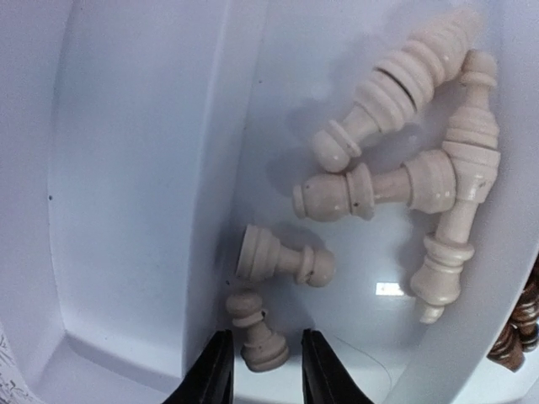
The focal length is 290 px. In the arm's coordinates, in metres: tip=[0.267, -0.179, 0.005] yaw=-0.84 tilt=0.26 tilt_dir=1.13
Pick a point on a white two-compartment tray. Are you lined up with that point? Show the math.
White two-compartment tray: pixel (160, 119)
Where the gripper would land: (268, 343)
Error right in the image ≈ -0.034 m
Error up in the image ≈ 0.077 m
Image right, in the arm's axes = (cos(yaw), sin(yaw)) = (cos(-0.84), sin(-0.84)) = (0.667, -0.745)
Image up, in the arm's axes = (-sin(yaw), cos(yaw)) = (0.745, 0.667)
Move = error right × image right + error up × image up = -0.034 × (0.667, -0.745) + 0.077 × (0.745, 0.667) = (0.035, 0.077) m
New position = tip + move = (0.267, -0.179) + (0.035, 0.077) = (0.302, -0.102) m
Length of the move = √(0.035² + 0.077²) = 0.085 m
Lined up (within 0.02 m)? 0.085 ≥ 0.02, so no
